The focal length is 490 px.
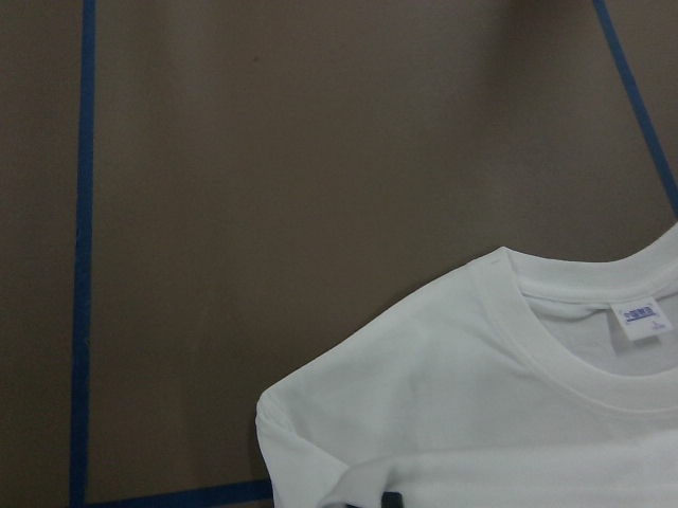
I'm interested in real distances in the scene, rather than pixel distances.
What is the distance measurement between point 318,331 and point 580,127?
0.789 feet

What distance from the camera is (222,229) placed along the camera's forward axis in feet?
1.051

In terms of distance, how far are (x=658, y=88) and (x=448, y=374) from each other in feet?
0.911

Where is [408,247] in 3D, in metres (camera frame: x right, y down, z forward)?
(0.045, -0.006, 0.321)

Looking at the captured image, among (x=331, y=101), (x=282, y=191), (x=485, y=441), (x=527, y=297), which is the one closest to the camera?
(x=485, y=441)

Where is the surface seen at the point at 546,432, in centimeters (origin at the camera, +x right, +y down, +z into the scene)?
(11.8, 10.0, 28.1)

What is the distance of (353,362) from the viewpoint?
28.7cm

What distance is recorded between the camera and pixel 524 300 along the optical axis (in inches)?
12.09

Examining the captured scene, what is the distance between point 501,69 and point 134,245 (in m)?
0.292

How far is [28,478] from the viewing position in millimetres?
269

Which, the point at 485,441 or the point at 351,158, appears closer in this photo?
the point at 485,441

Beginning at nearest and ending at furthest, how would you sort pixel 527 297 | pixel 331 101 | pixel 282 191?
pixel 527 297 → pixel 282 191 → pixel 331 101

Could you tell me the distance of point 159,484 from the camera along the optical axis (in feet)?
0.889

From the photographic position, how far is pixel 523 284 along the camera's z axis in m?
0.313

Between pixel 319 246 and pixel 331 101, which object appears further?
pixel 331 101

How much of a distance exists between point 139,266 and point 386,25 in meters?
0.255

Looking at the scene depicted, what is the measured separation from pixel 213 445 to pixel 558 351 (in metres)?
0.210

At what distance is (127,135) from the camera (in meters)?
0.339

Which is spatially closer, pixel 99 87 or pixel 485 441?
pixel 485 441

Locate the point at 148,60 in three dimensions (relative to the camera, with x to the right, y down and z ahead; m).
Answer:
(-0.139, -0.143, 0.359)

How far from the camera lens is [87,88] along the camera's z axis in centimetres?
35.0

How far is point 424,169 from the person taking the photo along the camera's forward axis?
34.0cm

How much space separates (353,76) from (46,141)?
219 millimetres
